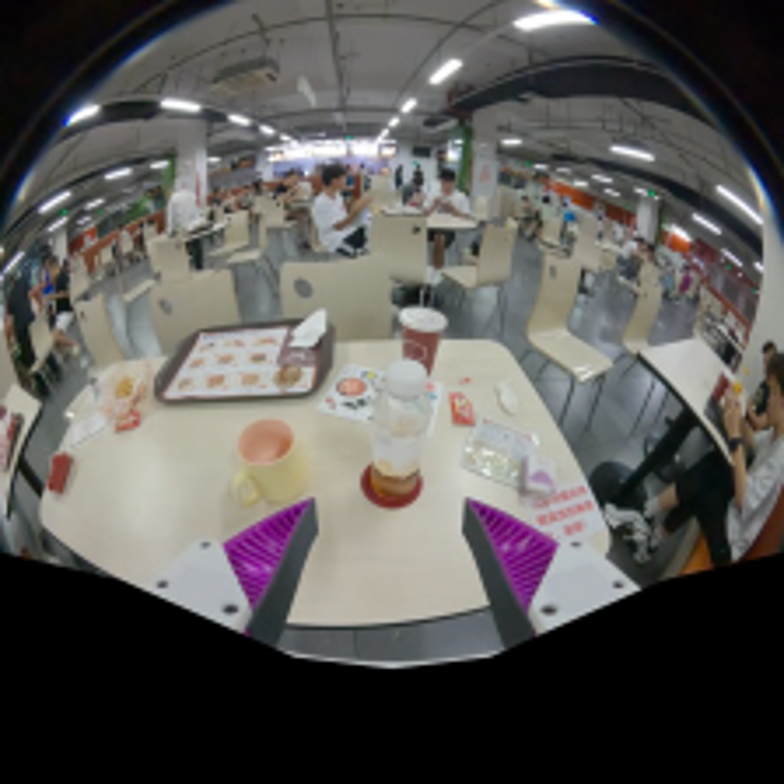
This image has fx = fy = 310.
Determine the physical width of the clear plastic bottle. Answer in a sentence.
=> In reality, the clear plastic bottle is 5.3cm wide.
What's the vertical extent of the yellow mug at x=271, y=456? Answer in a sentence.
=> In this pose, the height of the yellow mug at x=271, y=456 is 9.0cm.
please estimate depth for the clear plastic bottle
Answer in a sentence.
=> The distance from the camera to the clear plastic bottle comes out to 30.9cm.
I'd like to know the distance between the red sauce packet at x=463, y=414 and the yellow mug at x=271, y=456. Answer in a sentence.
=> The segment joining the red sauce packet at x=463, y=414 and the yellow mug at x=271, y=456 has a length of 34.6cm.
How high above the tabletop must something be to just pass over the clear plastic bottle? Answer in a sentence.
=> Measured up from the tabletop, the highest point of the clear plastic bottle is at 21.1cm.
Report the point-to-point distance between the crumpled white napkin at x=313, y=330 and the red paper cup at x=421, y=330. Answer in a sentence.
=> In the real scene, the crumpled white napkin at x=313, y=330 and the red paper cup at x=421, y=330 are separated by 28.6cm, point to point.
